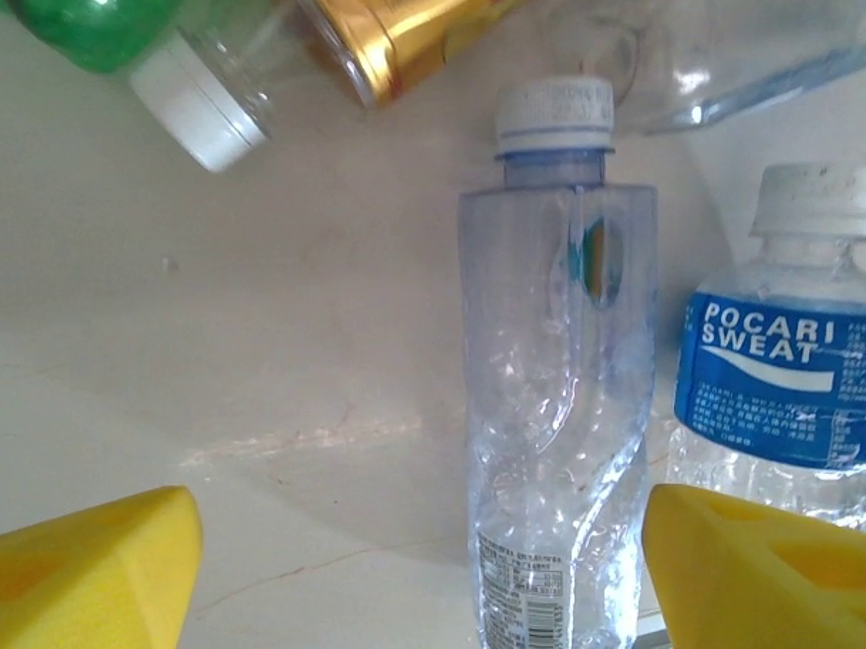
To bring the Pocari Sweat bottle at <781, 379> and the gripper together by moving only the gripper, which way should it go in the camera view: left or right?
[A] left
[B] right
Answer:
[B]
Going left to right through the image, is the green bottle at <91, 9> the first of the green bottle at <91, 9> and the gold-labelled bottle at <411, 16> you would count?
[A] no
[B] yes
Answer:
[B]
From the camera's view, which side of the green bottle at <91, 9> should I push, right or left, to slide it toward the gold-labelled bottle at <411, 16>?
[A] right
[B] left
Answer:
[B]
